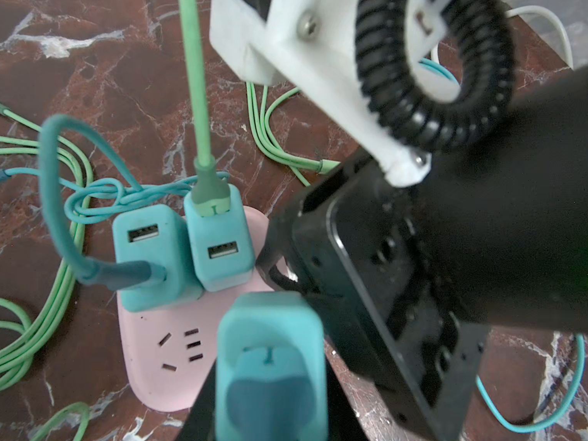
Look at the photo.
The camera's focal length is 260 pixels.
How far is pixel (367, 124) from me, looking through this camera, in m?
0.065 meters
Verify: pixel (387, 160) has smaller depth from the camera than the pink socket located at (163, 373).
Yes
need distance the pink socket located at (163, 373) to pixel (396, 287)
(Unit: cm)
13.3 centimeters
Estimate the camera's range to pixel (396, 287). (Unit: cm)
6.4 centimeters
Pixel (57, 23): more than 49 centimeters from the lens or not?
No
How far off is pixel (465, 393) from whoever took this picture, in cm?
7.4 centimeters
